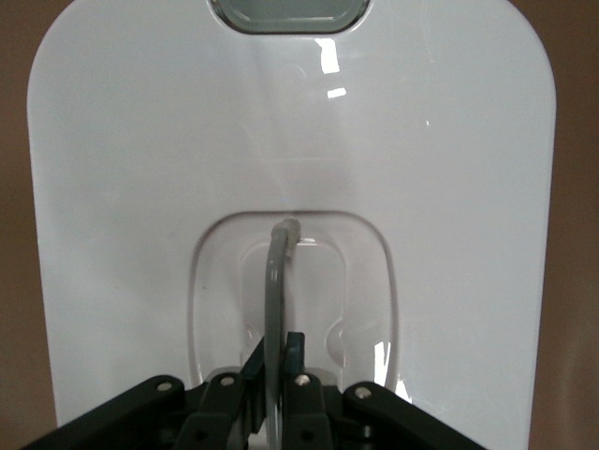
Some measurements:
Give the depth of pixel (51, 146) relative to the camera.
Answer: 149 millimeters
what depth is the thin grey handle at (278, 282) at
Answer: 140 millimeters
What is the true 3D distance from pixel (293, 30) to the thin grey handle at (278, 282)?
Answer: 101 millimeters
